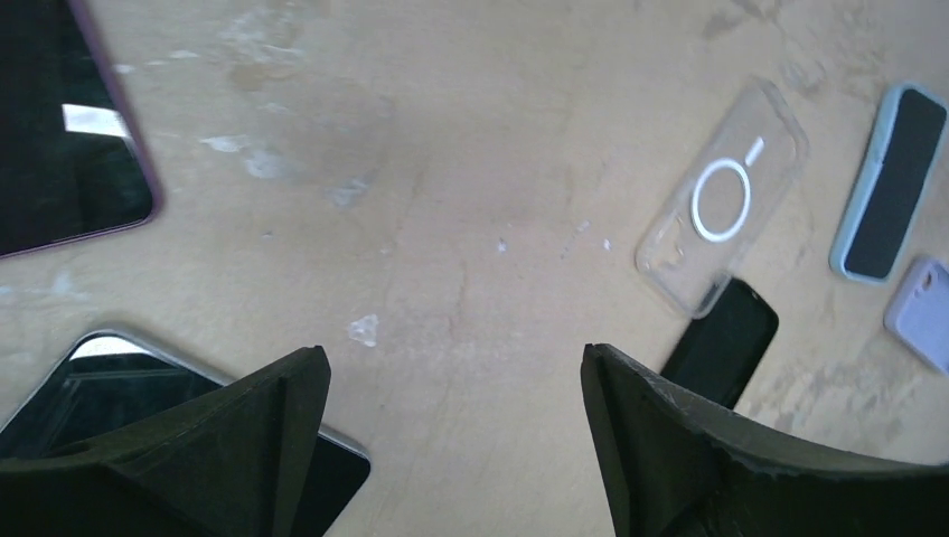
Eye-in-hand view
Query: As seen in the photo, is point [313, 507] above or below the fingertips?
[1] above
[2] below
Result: 2
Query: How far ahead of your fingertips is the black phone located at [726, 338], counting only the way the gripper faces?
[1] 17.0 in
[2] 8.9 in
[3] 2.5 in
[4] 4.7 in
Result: 4
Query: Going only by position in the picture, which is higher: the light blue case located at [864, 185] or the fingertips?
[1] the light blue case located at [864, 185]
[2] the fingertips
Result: 1
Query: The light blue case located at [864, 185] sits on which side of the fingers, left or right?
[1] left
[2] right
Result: 2
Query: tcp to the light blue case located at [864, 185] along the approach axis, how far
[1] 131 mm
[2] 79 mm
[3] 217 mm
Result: 3
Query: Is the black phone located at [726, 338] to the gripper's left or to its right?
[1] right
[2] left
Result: 1
